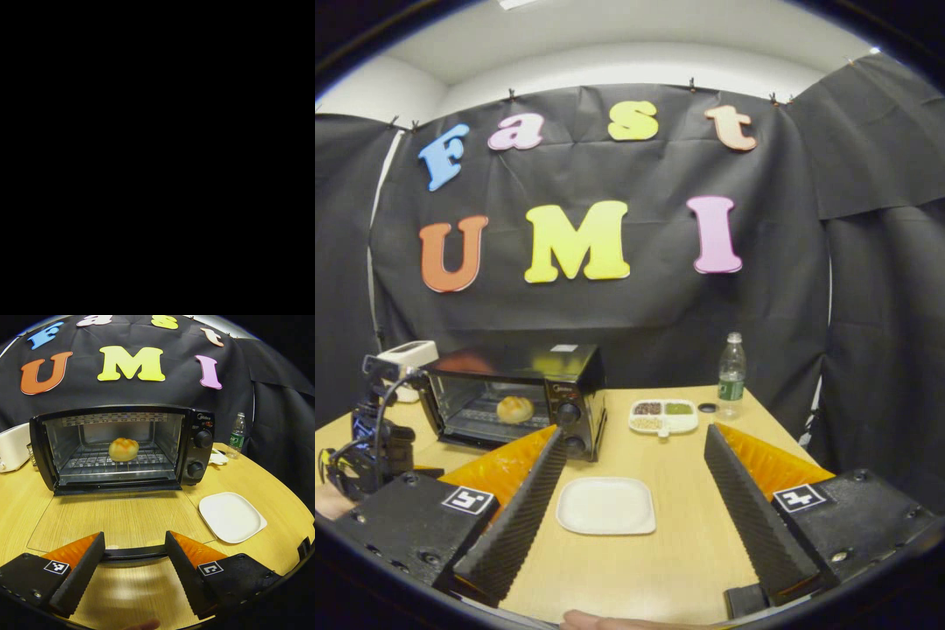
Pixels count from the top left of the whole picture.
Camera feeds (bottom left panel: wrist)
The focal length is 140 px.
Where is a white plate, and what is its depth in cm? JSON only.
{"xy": [231, 517], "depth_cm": 21.4}
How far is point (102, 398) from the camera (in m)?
0.54
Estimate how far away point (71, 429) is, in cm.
31.9
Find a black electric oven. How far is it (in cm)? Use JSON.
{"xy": [201, 442], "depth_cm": 21.6}
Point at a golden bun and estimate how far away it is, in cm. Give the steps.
Position in the image: (123, 449)
Endpoints: (108, 449), (138, 449)
Size in pixels = 138 − 108 = 30 px
Real size ≈ 6.5 cm
Distance from the camera = focal length × real size ÷ size in pixels = 140 × 6.5 ÷ 30 = 30.3 cm
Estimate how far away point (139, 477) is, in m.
0.28
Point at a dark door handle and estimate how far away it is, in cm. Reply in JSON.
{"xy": [134, 553], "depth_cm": 14.2}
